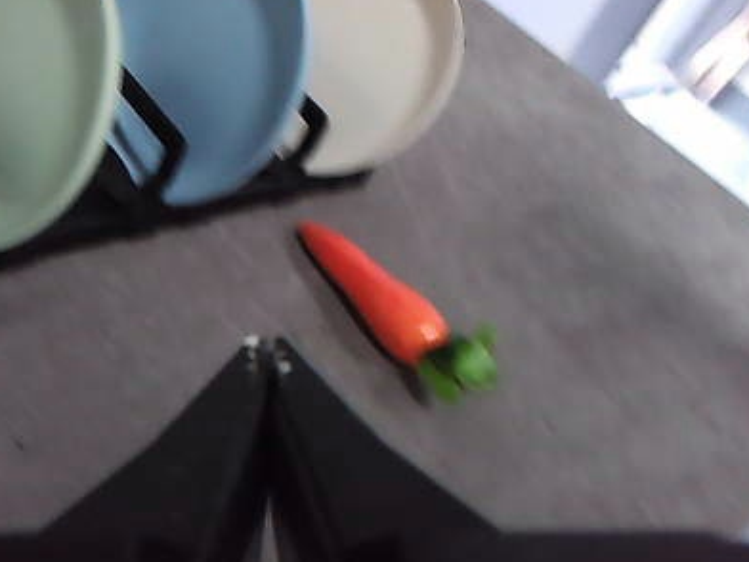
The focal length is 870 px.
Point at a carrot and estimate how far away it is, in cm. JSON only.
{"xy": [402, 320], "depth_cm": 56.7}
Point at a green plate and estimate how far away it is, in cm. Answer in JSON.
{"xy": [12, 23], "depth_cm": 52.2}
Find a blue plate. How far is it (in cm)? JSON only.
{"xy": [211, 4], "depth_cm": 60.2}
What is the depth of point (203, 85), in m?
0.598
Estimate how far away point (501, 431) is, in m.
0.570
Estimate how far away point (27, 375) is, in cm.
47.4
